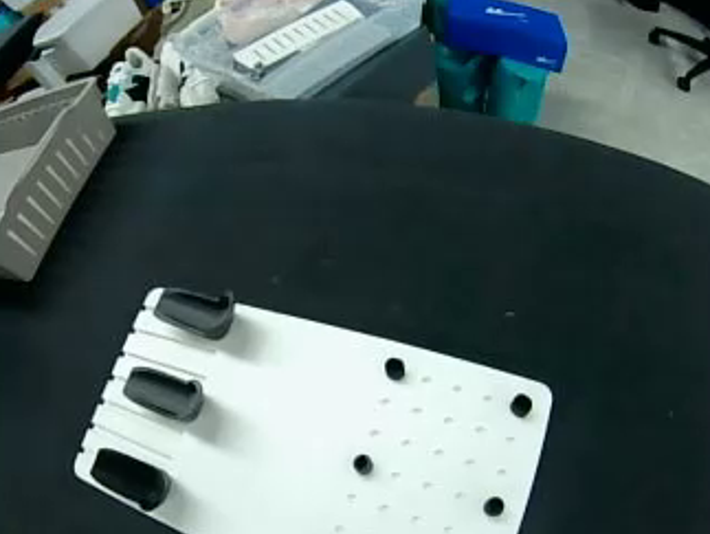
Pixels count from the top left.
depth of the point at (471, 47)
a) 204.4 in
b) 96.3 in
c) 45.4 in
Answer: c
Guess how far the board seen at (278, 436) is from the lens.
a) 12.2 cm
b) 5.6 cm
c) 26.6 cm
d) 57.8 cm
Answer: c
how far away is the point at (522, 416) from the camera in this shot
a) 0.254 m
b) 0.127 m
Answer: a
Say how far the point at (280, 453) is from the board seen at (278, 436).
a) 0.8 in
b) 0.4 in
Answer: b
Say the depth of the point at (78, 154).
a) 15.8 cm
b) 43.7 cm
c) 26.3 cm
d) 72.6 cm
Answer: b
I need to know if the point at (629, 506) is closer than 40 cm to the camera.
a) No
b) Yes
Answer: b
